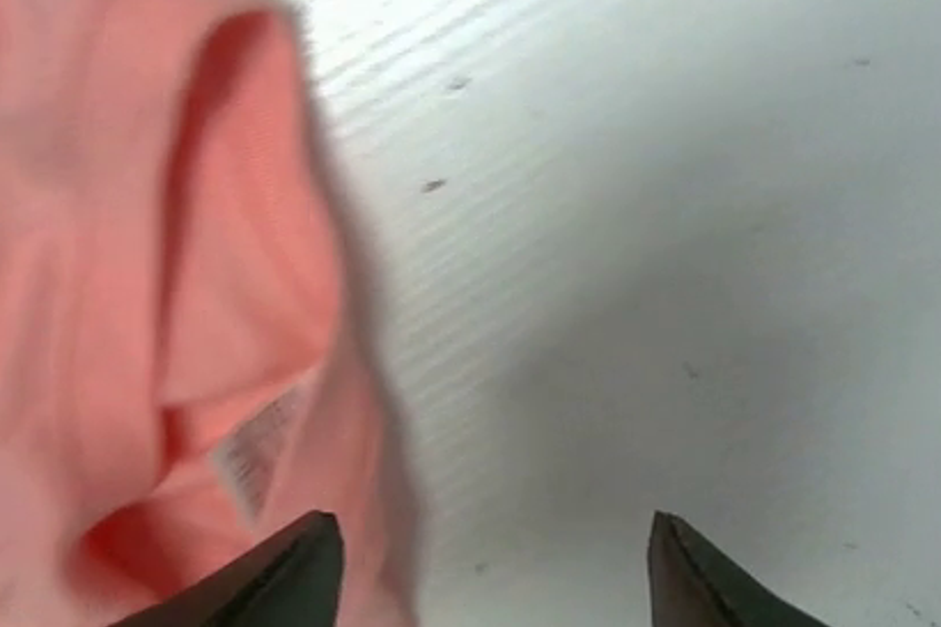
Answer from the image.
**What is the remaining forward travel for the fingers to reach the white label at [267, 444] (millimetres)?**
57 mm.

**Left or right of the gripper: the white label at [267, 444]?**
Left.

